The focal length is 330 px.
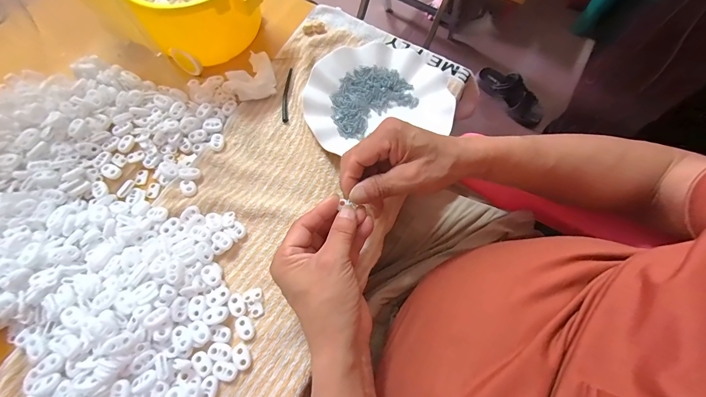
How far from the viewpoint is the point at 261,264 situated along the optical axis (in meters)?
0.341

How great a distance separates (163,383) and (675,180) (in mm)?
506

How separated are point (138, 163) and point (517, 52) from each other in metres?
1.444

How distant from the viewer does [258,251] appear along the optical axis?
0.346m

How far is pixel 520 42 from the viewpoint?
131.3cm

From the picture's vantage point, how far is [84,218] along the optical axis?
0.332 metres

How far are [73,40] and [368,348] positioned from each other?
1045mm

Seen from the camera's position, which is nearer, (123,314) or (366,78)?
(123,314)

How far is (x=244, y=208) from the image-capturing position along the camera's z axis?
0.357 meters

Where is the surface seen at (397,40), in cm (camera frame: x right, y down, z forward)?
(6.5, -22.9, 47.1)

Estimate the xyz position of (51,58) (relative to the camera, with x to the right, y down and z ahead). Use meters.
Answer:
(-0.743, -0.345, 0.801)

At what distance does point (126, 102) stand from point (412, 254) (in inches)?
15.52

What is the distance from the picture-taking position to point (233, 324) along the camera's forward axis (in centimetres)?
31.3

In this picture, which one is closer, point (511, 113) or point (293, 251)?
point (293, 251)

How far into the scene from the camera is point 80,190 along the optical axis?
0.347m

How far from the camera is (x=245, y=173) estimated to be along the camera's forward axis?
37.7 centimetres

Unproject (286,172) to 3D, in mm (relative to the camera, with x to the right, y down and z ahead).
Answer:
(-79, -30, 384)

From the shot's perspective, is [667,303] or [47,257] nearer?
[667,303]

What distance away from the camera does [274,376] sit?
0.300 meters

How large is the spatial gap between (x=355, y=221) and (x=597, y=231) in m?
0.307

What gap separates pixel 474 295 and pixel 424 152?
127mm

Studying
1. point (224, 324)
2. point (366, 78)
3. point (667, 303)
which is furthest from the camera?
point (366, 78)

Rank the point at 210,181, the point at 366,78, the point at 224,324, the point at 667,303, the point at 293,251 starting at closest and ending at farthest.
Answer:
the point at 667,303 < the point at 293,251 < the point at 224,324 < the point at 210,181 < the point at 366,78
